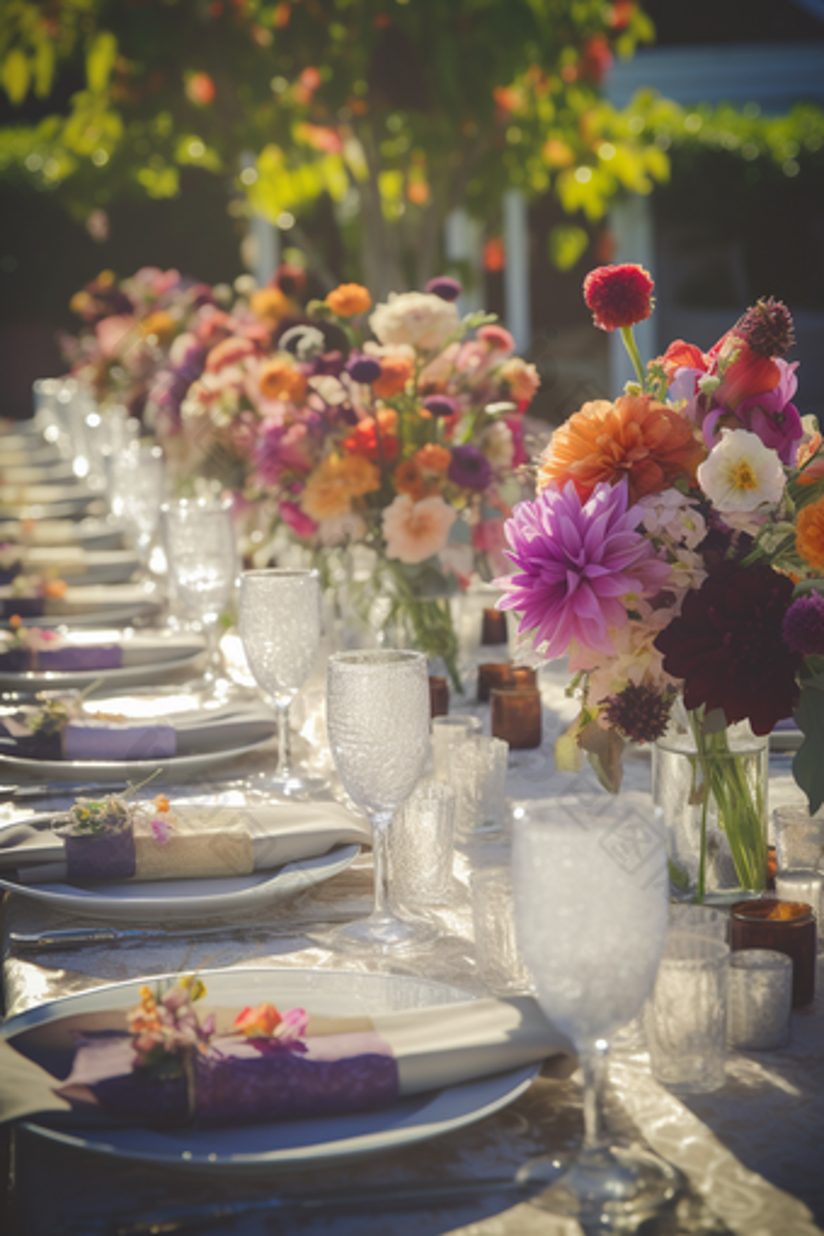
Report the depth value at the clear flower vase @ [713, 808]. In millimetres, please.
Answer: 1304 millimetres
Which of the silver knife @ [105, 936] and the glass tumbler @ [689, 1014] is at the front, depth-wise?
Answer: the glass tumbler
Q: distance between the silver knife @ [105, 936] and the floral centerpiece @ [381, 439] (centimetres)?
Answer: 69.7 centimetres
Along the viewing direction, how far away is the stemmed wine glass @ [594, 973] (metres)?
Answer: 0.988 metres
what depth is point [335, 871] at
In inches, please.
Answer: 52.4 inches
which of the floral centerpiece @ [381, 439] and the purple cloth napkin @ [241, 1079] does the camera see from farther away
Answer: the floral centerpiece
